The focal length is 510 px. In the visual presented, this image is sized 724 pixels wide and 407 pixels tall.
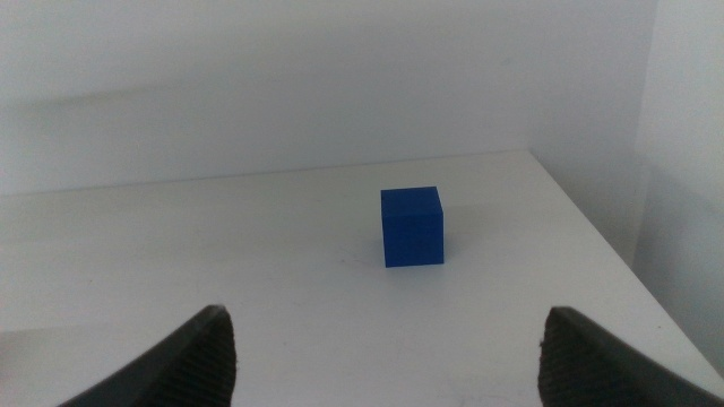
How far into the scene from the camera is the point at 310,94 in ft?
2.067

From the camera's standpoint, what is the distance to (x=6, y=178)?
669mm

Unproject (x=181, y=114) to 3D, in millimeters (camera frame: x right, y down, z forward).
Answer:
(-225, -109, 638)

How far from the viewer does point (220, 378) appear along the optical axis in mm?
107

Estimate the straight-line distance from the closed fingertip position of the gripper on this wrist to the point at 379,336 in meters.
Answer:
0.261

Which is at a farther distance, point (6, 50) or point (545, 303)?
point (6, 50)

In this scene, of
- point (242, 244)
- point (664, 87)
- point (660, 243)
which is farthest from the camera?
point (660, 243)

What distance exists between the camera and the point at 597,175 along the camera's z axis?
2.282ft

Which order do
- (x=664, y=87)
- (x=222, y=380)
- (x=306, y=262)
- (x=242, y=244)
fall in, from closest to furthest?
(x=222, y=380), (x=306, y=262), (x=242, y=244), (x=664, y=87)

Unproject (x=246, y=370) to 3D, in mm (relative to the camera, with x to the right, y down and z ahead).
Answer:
(-79, 115, 351)

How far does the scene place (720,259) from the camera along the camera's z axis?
1.738 feet

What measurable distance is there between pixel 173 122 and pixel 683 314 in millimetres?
656

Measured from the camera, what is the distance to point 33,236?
55.4 centimetres

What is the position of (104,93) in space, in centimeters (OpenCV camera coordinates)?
(-31.2, -13.2, 62.3)

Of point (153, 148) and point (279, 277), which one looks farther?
point (153, 148)

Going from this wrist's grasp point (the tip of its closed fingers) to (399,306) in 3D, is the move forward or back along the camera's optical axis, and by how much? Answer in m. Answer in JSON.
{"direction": "forward", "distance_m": 0.280}

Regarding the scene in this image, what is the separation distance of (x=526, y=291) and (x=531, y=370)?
0.287 feet

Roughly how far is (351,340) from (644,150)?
0.488 metres

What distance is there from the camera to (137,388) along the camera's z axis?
80 millimetres

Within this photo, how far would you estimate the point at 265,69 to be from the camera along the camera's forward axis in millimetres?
615

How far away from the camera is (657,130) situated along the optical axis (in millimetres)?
617

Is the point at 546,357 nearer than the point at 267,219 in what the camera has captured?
Yes

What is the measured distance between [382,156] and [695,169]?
352mm

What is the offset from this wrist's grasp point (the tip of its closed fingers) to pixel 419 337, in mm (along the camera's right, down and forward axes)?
(34, 65, 248)

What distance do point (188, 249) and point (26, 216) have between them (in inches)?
9.49

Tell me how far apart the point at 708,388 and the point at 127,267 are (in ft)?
1.533

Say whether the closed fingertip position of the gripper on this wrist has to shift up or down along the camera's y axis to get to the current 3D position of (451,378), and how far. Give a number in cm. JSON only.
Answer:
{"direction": "down", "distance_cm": 8.1}
